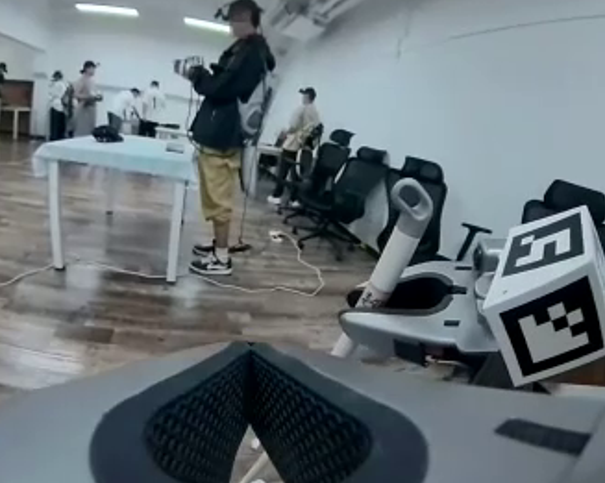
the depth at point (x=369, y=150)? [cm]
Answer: The camera is 288.5 cm from point (x=369, y=150).
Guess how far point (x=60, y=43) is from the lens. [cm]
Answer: Looks like 353.8 cm.
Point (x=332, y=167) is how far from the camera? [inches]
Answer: Around 119.8 in.
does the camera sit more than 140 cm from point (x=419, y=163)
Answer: Yes.
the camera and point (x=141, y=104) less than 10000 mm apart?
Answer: Yes.
